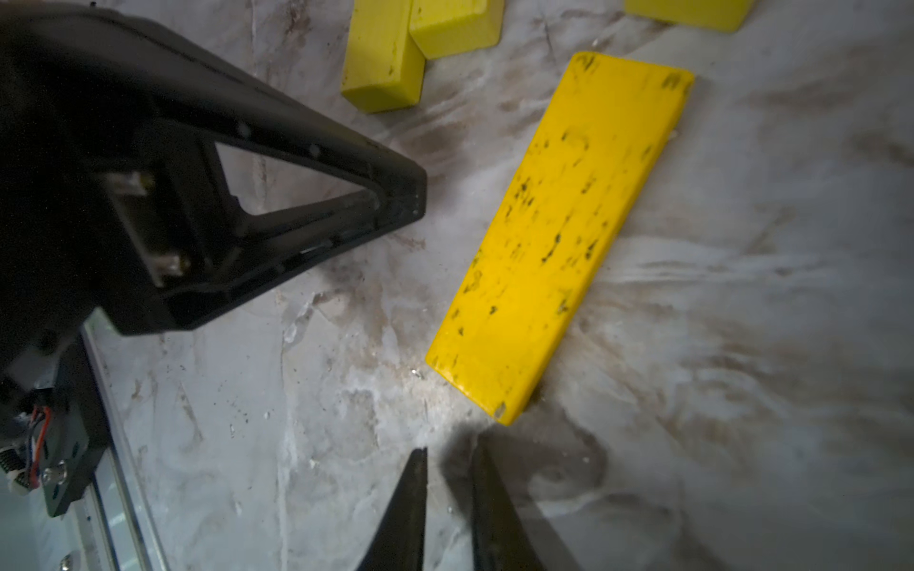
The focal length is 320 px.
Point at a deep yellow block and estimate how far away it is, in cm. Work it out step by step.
Position in the image: (559, 237)
Edges: (502, 201), (607, 253)
Size in the image = √((607 − 502)² + (253 − 201)²) = 117 px
Physical size ≈ 3.0 cm
Distance from the camera = focal length × physical size ÷ size in the image = 320 × 3.0 ÷ 117 = 8.2 cm
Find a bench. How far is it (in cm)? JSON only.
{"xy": [740, 347], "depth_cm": 7.4}
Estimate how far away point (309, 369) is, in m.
0.13
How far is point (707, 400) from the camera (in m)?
0.08
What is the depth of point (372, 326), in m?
0.12
